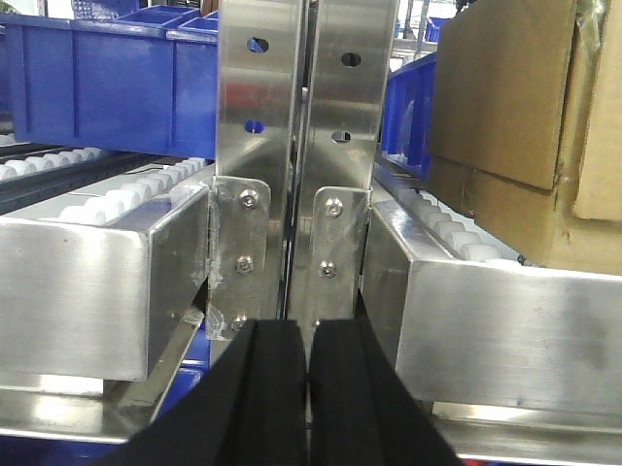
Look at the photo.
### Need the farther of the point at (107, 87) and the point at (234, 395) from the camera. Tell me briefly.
Looks like the point at (107, 87).

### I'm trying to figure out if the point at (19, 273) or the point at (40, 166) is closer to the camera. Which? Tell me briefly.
It looks like the point at (19, 273) is nearer.

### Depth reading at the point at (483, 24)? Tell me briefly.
I'd say 43.5 cm.

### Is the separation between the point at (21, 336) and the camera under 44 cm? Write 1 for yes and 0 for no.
1

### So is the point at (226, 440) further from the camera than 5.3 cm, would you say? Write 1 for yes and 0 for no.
1

